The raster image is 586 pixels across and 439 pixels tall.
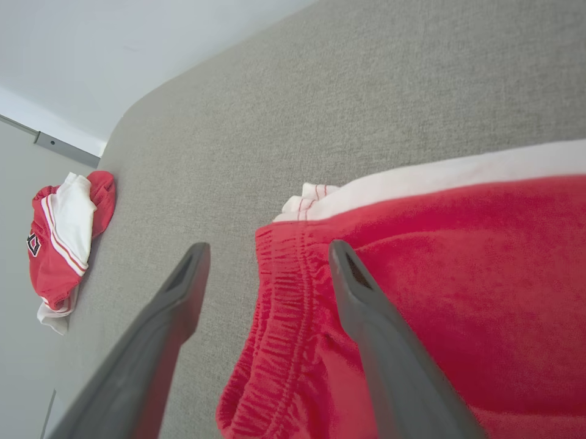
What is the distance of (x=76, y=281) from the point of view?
0.362 meters

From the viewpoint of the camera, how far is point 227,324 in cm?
19.5

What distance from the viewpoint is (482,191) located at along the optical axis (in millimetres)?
127

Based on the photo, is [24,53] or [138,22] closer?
[138,22]

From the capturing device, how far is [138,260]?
297mm

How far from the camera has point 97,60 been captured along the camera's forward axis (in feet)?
2.126

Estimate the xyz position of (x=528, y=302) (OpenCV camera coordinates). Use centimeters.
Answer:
(8.7, 3.1, 10.8)

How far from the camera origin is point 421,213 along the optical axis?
135mm

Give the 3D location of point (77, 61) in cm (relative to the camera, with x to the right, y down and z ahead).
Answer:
(-48.7, -36.0, 66.3)

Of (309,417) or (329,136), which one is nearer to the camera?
(309,417)

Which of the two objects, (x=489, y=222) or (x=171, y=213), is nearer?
(x=489, y=222)

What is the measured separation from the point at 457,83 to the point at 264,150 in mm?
128

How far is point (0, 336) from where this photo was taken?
0.788 meters

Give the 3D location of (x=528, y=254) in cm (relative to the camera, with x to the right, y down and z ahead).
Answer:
(9.1, 1.3, 11.4)

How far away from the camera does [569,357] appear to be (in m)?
0.096

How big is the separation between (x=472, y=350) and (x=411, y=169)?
86 millimetres

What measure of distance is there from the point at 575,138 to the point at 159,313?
16.3 cm

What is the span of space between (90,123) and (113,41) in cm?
41.6

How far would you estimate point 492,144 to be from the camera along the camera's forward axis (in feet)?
0.447

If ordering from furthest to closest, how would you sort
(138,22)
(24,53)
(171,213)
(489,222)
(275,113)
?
(24,53) > (138,22) > (171,213) > (275,113) > (489,222)

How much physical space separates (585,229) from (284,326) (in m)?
0.126

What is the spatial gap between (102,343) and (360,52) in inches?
14.50

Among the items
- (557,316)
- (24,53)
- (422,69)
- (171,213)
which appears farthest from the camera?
(24,53)
